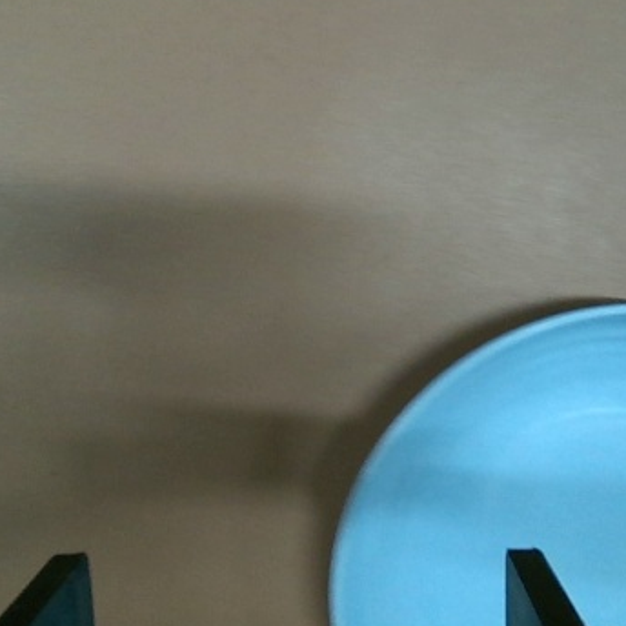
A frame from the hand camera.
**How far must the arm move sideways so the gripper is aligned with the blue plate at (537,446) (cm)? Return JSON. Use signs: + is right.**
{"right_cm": 7.9}

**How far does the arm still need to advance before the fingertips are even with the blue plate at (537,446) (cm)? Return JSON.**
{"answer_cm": 8.3}

